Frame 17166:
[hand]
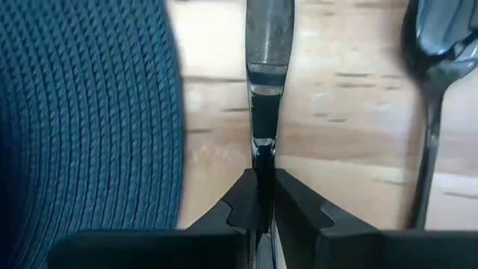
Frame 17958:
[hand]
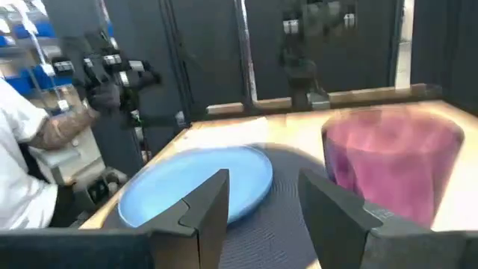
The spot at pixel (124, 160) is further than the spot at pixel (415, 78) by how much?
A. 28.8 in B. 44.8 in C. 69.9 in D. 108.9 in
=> A
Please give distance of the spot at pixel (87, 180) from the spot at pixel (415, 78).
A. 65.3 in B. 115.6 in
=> A
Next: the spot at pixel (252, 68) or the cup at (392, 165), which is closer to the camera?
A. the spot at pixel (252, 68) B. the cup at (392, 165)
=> B
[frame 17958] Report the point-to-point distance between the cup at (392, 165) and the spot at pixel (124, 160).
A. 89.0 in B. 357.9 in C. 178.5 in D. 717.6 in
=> A
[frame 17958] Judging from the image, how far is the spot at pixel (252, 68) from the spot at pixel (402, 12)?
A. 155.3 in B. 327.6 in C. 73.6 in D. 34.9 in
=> D
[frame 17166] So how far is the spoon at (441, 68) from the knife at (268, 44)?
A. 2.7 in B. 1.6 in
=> A
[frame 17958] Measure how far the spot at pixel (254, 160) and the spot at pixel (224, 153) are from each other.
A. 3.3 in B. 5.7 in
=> A
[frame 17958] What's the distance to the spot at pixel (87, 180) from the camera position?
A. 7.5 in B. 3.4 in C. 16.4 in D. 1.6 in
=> C
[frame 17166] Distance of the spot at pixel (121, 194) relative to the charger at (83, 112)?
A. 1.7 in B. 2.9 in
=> A
